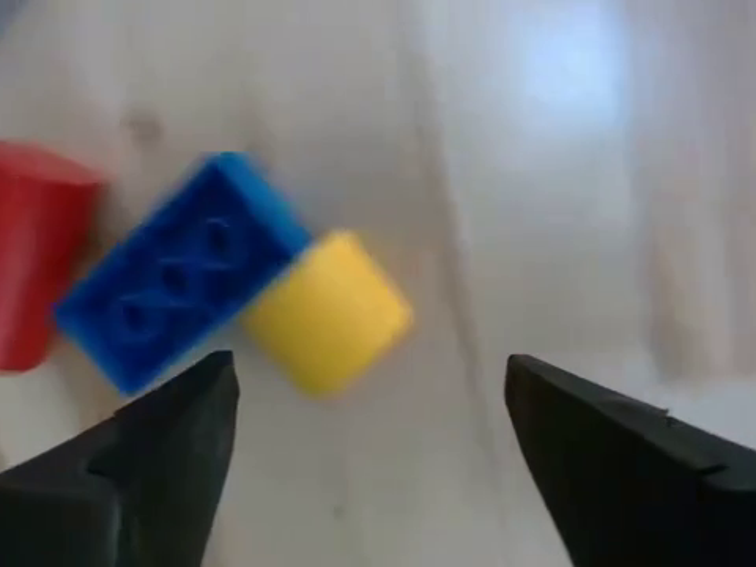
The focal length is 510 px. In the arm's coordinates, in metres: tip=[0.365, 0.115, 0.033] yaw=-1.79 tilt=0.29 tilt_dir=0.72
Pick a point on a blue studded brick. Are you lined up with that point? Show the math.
Blue studded brick: at (183, 292)
Going straight down, the gripper lands at: (385, 352)
Gap right in the picture ≈ -0.051 m
Gap up in the picture ≈ 0.013 m
Picture right, in the arm's axes = (cos(yaw), sin(yaw)) = (cos(-1.79), sin(-1.79)) = (-0.217, -0.976)
Picture up, in the arm's axes = (-sin(yaw), cos(yaw)) = (0.976, -0.217)
Move = gap right × picture right + gap up × picture up = -0.051 × (-0.217, -0.976) + 0.013 × (0.976, -0.217) = (0.024, 0.047) m
New position = tip + move = (0.365, 0.115) + (0.024, 0.047) = (0.389, 0.162) m
Distance to move = √(0.024² + 0.047²) = 0.053 m
Lined up (within 0.02 m)? 0.053 ≥ 0.02, so no
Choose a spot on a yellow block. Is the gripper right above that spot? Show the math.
Yellow block: at (325, 312)
Going straight down, the gripper lands at: (385, 352)
Gap right in the picture ≈ -0.015 m
Gap up in the picture ≈ 0.010 m
Picture right, in the arm's axes = (cos(yaw), sin(yaw)) = (cos(-1.79), sin(-1.79)) = (-0.217, -0.976)
Picture up, in the arm's axes = (-sin(yaw), cos(yaw)) = (0.976, -0.217)
Move = gap right × picture right + gap up × picture up = -0.015 × (-0.217, -0.976) + 0.010 × (0.976, -0.217) = (0.013, 0.012) m
New position = tip + move = (0.365, 0.115) + (0.013, 0.012) = (0.378, 0.127) m
Distance to move = √(0.013² + 0.012²) = 0.018 m
Lined up (within 0.02 m)? 0.018 < 0.02, so yes
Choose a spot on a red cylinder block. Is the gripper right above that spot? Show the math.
Red cylinder block: at (16, 251)
Going straight down, the gripper lands at: (385, 352)
Gap right in the picture ≈ -0.094 m
Gap up in the picture ≈ 0.023 m
Picture right, in the arm's axes = (cos(yaw), sin(yaw)) = (cos(-1.79), sin(-1.79)) = (-0.217, -0.976)
Picture up, in the arm's axes = (-sin(yaw), cos(yaw)) = (0.976, -0.217)
Move = gap right × picture right + gap up × picture up = -0.094 × (-0.217, -0.976) + 0.023 × (0.976, -0.217) = (0.043, 0.087) m
New position = tip + move = (0.365, 0.115) + (0.043, 0.087) = (0.408, 0.202) m
Distance to move = √(0.043² + 0.087²) = 0.097 m
Lined up (within 0.02 m)? 0.097 ≥ 0.02, so no
